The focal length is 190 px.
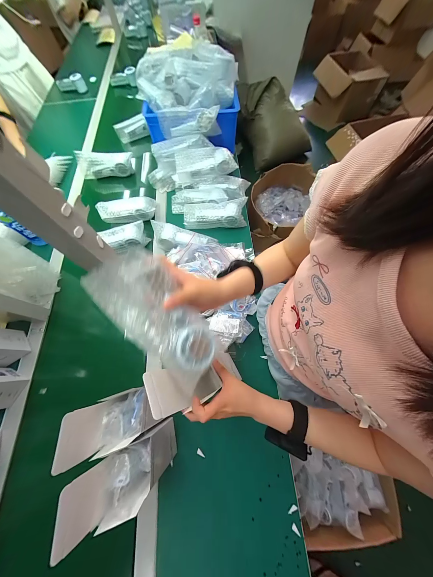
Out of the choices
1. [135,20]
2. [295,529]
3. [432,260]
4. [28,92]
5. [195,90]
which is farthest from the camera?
[135,20]

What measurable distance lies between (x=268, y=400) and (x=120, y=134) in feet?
3.829

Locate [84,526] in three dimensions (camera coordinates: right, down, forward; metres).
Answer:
(-0.172, 0.310, 0.248)

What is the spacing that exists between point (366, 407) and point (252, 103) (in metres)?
1.971

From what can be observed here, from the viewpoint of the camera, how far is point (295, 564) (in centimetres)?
37.1

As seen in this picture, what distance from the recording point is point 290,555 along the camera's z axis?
1.233 feet

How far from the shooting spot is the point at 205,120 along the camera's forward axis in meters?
0.621

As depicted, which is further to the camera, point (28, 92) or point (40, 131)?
point (40, 131)

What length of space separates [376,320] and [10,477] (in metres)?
0.860

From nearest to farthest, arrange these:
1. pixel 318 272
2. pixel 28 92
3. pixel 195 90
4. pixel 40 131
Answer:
pixel 318 272, pixel 195 90, pixel 28 92, pixel 40 131

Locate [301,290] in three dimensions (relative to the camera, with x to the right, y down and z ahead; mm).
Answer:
(115, 3, 258)

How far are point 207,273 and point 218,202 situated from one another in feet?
0.911

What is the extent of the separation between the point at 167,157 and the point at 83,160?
345mm

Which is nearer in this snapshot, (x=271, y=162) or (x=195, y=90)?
(x=195, y=90)

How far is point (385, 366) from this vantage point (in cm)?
17.1

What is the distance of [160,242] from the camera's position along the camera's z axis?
24.00 inches

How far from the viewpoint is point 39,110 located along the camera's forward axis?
106.1 centimetres

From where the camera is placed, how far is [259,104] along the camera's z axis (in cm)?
141.8

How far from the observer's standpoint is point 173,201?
69.4 centimetres

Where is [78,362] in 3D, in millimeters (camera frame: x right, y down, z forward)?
(-511, 275, 707)

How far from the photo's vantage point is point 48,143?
1.177m

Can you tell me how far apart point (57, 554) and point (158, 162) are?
907 mm

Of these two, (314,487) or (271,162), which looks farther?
(271,162)
